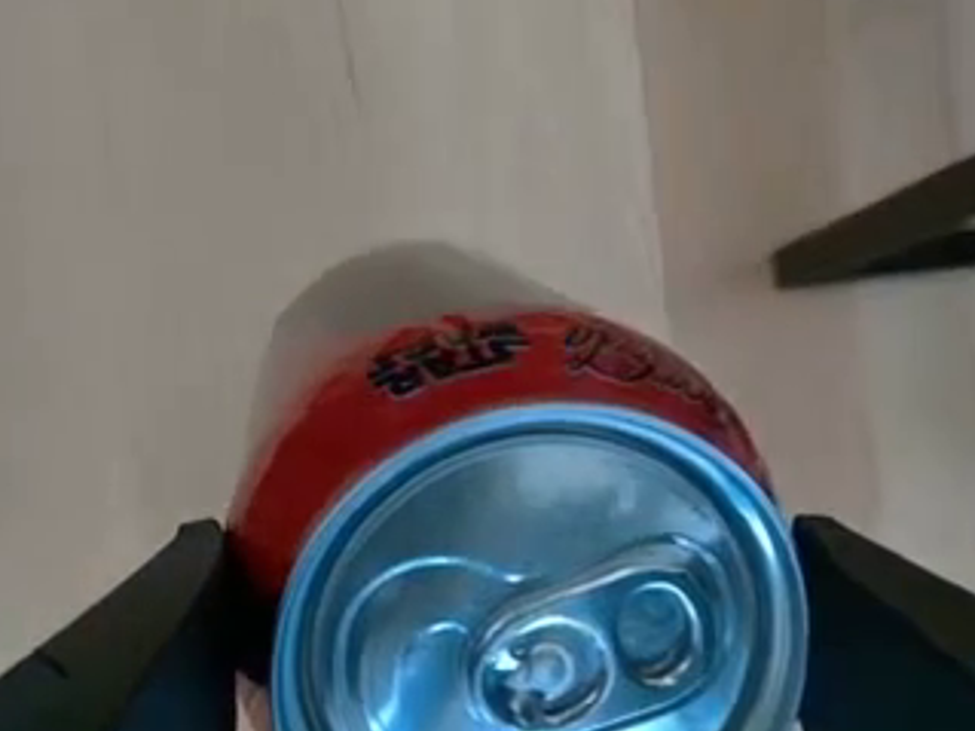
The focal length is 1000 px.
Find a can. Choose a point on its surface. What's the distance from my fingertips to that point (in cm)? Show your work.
Where the fingertips would meet: at (512, 590), depth ≈ 10.9 cm
Can: at (511, 533), depth ≈ 10.3 cm
Ahead = object depth - fingertip depth = 10.3 - 10.9 = -0.6 cm
Right of the fingertips ≈ -0.1 cm
Down from the fingertips ≈ -0.7 cm
Total distance = √(ahead² + right² + down²) = √((-0.6)² + (-0.1)² + (-0.7)²) = 0.9 cm
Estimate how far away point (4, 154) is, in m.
0.258
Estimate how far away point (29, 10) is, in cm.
25.8
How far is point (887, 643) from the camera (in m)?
0.081
